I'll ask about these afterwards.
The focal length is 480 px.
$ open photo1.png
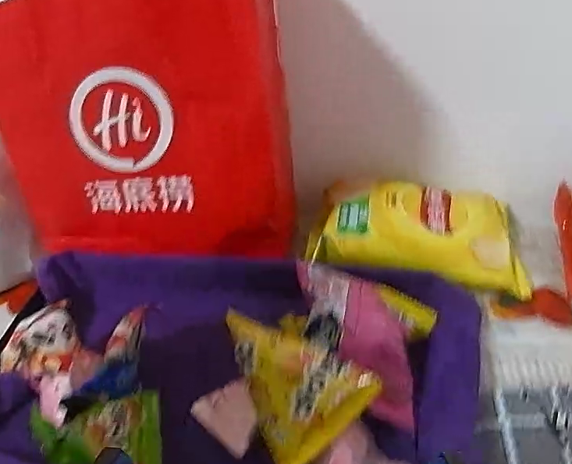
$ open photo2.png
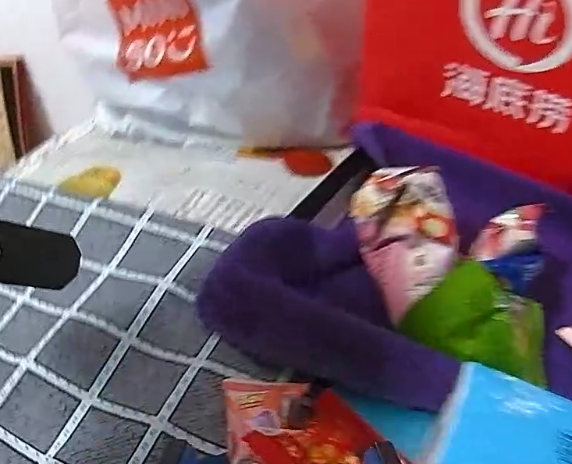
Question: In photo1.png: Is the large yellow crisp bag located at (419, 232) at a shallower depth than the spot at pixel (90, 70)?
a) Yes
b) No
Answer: b

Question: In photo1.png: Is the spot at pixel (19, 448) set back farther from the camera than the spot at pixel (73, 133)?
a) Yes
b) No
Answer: b

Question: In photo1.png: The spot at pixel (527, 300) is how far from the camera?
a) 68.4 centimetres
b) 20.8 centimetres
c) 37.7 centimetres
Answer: c

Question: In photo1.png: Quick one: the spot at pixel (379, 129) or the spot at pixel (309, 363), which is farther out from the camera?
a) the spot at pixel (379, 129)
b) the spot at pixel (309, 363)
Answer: a

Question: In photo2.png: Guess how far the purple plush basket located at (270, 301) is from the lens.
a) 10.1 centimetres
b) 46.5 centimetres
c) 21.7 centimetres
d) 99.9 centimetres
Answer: c

